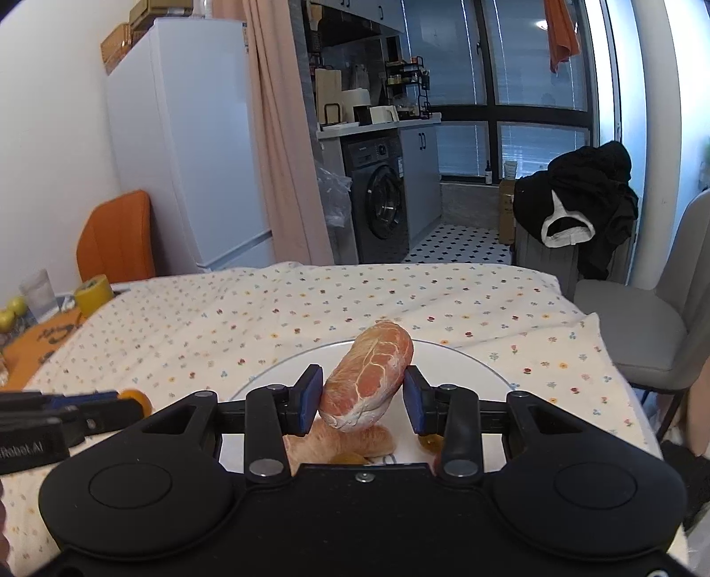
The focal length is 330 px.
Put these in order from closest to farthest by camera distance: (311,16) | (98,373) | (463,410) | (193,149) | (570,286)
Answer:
1. (463,410)
2. (98,373)
3. (193,149)
4. (570,286)
5. (311,16)

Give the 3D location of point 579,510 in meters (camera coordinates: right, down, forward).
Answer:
(0.036, 0.037, 0.038)

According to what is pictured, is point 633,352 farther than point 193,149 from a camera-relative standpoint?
No

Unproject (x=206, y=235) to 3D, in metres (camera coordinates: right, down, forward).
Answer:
(-0.513, -0.187, 0.979)

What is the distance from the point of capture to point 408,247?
2169mm

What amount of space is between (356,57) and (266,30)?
63.28 inches

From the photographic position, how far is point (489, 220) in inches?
97.67

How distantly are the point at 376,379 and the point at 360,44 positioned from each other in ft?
9.55

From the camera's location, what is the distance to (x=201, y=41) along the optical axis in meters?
0.75

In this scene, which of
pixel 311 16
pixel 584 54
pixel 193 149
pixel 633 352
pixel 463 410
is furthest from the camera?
pixel 584 54

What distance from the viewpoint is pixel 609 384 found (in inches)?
8.39

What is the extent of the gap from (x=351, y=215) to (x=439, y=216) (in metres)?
1.28

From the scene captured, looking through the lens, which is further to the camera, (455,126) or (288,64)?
(455,126)

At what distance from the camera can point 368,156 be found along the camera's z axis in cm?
164.2

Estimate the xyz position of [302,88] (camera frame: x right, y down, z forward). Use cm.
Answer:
(-24.1, -79.4, 109.8)

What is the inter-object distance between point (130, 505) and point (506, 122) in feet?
9.01

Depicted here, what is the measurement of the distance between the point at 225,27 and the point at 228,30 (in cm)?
1.7

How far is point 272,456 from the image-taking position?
0.06 meters

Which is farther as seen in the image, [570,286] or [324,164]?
[324,164]

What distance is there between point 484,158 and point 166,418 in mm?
2764

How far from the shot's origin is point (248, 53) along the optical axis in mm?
921

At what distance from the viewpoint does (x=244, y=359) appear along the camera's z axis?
30.6cm

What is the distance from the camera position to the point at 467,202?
2549mm
